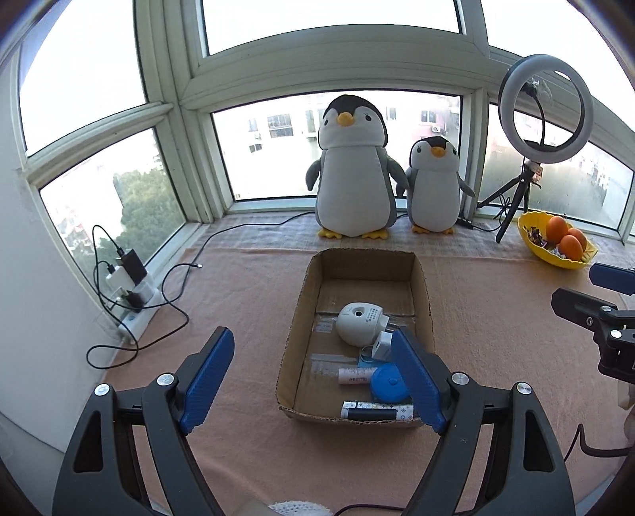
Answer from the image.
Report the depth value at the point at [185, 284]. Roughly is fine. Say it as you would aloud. forty-eight centimetres
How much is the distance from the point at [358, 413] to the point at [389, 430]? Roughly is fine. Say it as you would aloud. six centimetres
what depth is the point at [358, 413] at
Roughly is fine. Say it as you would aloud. twenty-two centimetres
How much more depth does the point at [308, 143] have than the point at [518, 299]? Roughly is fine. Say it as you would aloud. twenty-three centimetres
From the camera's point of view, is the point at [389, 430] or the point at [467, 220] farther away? the point at [467, 220]
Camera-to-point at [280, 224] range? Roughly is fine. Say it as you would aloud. sixty-one centimetres
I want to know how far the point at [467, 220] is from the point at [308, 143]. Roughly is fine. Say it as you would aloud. forty-four centimetres
